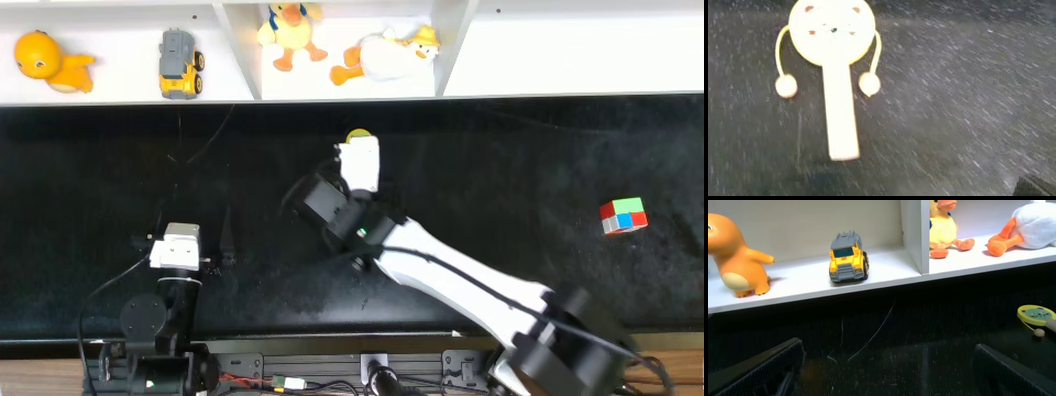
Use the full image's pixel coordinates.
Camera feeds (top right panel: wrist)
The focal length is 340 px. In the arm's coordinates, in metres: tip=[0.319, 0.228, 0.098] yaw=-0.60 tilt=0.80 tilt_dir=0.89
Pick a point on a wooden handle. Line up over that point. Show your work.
Wooden handle: at (832, 63)
Spot straight below the gripper: (839, 177)
Error right in the image ≈ -0.007 m
Error up in the image ≈ 0.058 m
Image right, in the arm's axes = (cos(yaw), sin(yaw)) = (cos(-0.60), sin(-0.60)) = (0.825, -0.565)
Image up, in the arm's axes = (-sin(yaw), cos(yaw)) = (0.565, 0.825)
Move = error right · image right + error up · image up = -0.007 · (0.825, -0.565) + 0.058 · (0.565, 0.825) = (0.027, 0.052) m
Target = tip + move = (0.319, 0.228) + (0.027, 0.052) = (0.346, 0.280) m
Length of the move = √(0.027² + 0.052²) = 0.059 m
Lined up to begin with (within 0.02 m)? 0.059 ≥ 0.02, so no
